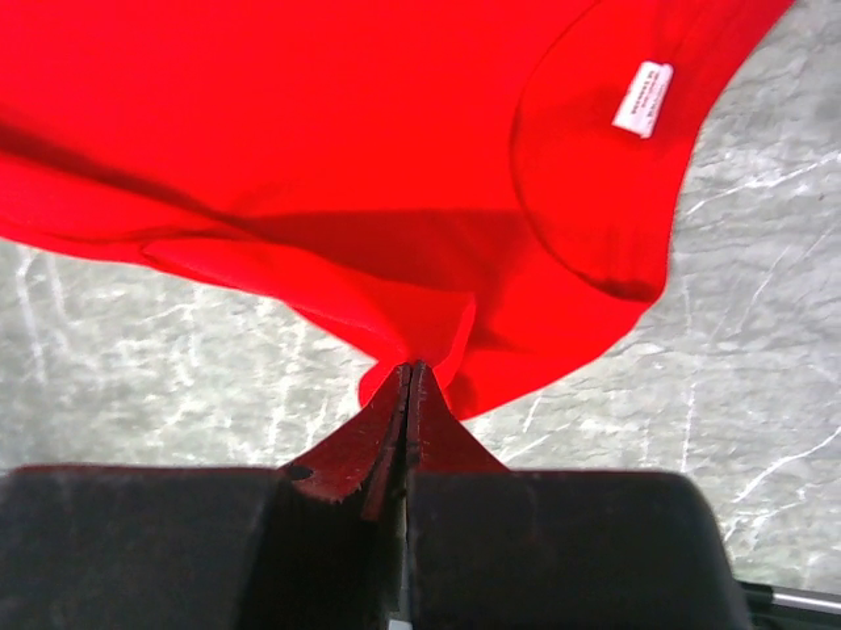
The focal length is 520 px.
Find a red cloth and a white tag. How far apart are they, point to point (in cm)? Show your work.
Red cloth: pixel (410, 171), depth ≈ 24.4 cm
White tag: pixel (637, 112), depth ≈ 20.8 cm
Gap in the image plane ≈ 9.5 cm
Depth gap = 24.4 - 20.8 = 3.6 cm
Total distance = sqrt(gap in the image plane^2 + depth gap^2) = sqrt(9.5^2 + 3.6^2) = 10.2 cm
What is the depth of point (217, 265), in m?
0.268
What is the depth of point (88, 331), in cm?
37.4
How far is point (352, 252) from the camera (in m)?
0.261
